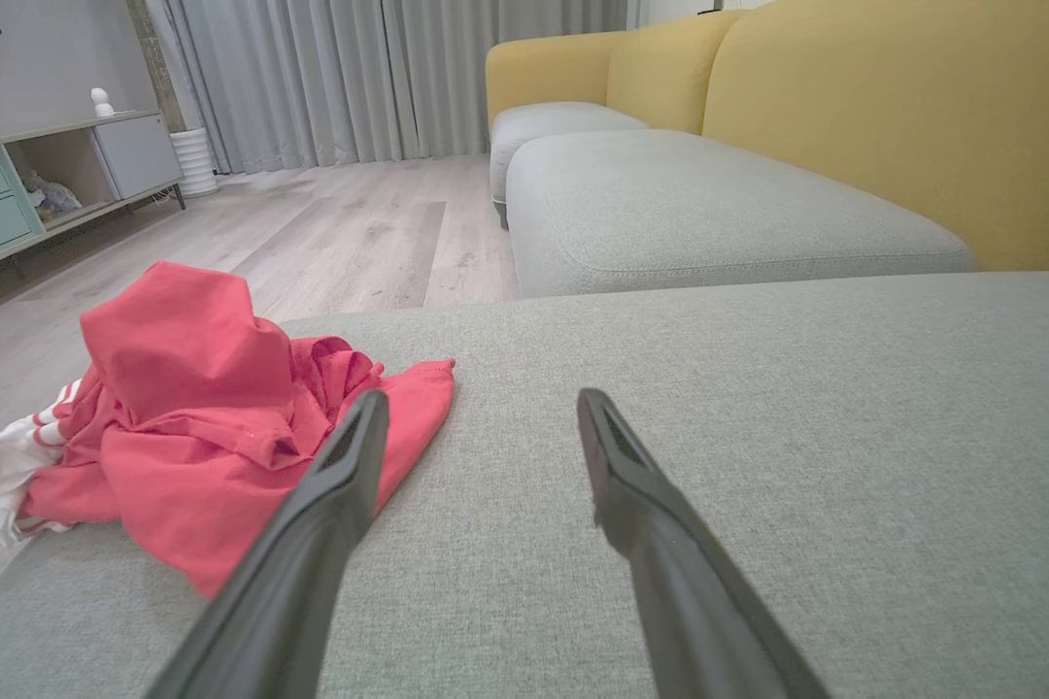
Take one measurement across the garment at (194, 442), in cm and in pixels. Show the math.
Real span ≈ 12.8 cm
Endpoints: (151, 554), (250, 300)
Span in the image = √((250 - 151)² + (554 - 300)²) = 273 px
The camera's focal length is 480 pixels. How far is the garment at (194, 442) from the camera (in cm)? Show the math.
Distance from the camera = focal length · real span / span in the image = 480 · 12.8 / 273 = 22.5 cm
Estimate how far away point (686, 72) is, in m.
1.51
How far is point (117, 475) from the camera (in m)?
0.20
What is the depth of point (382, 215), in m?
2.19
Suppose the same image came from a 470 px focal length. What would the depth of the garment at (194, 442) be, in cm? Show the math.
Distance from the camera = focal length · real span / span in the image = 470 · 12.8 / 273 = 22.0 cm
